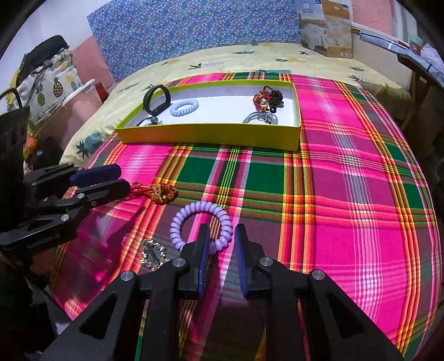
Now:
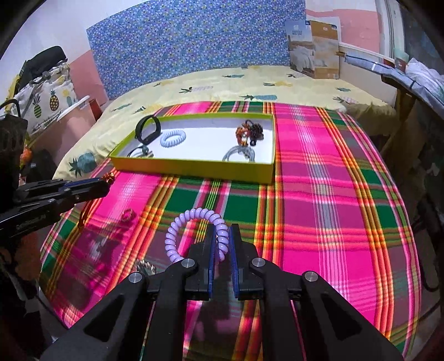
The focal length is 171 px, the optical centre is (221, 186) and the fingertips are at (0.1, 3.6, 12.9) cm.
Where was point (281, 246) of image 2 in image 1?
[314, 221]
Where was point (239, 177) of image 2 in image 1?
[261, 143]
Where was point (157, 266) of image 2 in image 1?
[167, 246]
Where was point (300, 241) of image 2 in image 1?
[333, 216]
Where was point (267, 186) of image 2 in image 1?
[293, 153]
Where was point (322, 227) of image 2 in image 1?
[354, 201]
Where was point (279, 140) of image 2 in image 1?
[301, 109]
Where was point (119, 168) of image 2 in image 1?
[126, 141]
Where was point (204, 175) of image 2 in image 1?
[221, 142]
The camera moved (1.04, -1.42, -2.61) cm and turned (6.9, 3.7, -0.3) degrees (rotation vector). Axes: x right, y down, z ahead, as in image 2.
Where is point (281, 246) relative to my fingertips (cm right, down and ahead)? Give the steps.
Match in image 1: (314, 221)
Lens distortion: too large to triangulate
Depth by eye ≈ 15.6 cm
Right of the camera ≈ 6.1 cm
Down from the camera ≈ 6.0 cm
From the fingertips = (right, down, depth) − fingertips = (6.1, 6.0, 15.6) − (0.1, 3.6, 12.9) = (6.0, 2.4, 2.7) cm
Between the fingers? no
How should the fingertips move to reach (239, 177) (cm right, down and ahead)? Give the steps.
Match in image 1: (261, 143)
Lens distortion: too large to triangulate
Depth by eye ≈ 21.8 cm
Right of the camera = (x − centre x) × depth ÷ focal length = (239 − 221) × 21.8 ÷ 171 = 2.3 cm
Down from the camera = (y − centre y) × depth ÷ focal length = (177 − 186) × 21.8 ÷ 171 = -1.1 cm
From the fingertips = (right, down, depth) − fingertips = (2.3, -1.1, 21.8) − (0.1, 3.6, 12.9) = (2.2, -4.7, 8.9) cm
Between the fingers? no
